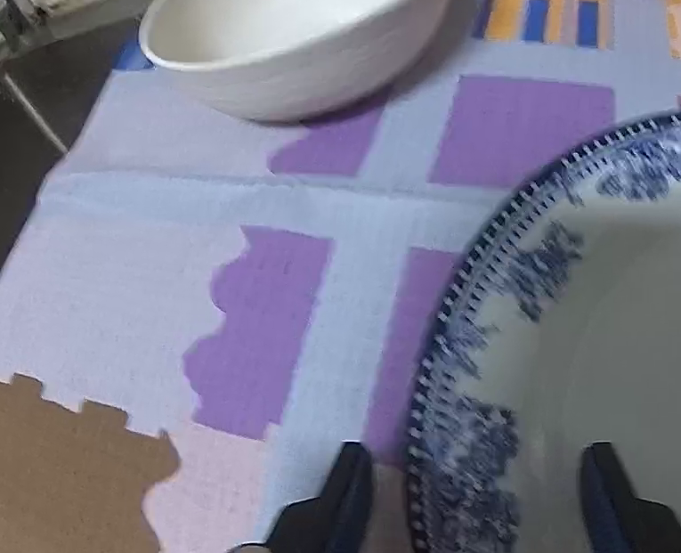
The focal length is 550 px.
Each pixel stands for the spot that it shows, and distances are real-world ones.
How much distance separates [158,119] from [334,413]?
6.82 inches

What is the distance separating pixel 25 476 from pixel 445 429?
0.522 ft

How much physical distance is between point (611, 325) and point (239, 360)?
0.355ft

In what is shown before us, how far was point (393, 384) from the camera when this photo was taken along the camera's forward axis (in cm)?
14.6

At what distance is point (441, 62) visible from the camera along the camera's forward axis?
8.21 inches

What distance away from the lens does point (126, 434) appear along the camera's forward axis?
16.5 centimetres

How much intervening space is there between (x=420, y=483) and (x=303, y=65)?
0.408 ft

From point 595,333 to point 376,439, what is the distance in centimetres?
6.4

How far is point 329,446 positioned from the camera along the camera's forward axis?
0.14m

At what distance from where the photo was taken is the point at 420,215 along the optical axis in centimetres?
17.1

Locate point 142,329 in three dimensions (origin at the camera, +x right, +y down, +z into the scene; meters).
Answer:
(-0.070, 0.017, 0.183)

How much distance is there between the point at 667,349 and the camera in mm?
121

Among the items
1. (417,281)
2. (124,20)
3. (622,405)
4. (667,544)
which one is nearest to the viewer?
(667,544)

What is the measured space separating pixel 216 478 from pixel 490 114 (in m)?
0.15

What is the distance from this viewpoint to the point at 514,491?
0.364 feet

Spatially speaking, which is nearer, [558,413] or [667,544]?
[667,544]

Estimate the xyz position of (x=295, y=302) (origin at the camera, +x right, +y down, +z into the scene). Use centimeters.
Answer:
(-1.4, 0.8, 16.9)

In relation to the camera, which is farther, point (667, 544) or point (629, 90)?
point (629, 90)

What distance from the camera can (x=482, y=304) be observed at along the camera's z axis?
0.13 metres

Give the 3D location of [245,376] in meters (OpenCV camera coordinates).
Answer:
(-0.029, 0.029, 0.161)

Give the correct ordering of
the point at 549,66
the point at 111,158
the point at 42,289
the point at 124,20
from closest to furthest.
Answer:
1. the point at 549,66
2. the point at 42,289
3. the point at 111,158
4. the point at 124,20

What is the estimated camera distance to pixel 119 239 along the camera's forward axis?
21.1cm
